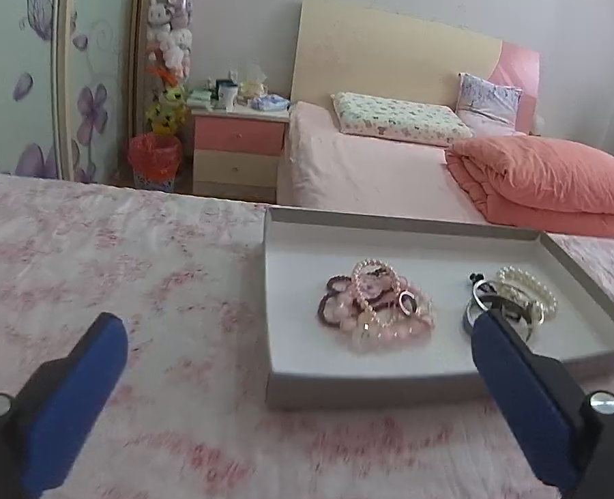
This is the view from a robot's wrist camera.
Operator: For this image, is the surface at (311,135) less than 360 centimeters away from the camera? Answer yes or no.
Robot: yes
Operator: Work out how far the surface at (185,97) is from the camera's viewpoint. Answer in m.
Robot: about 1.953 meters
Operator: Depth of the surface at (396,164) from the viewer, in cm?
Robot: about 157.3 centimeters
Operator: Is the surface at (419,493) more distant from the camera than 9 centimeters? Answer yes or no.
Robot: yes
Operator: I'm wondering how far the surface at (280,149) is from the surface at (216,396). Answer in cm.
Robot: about 183.7 centimeters
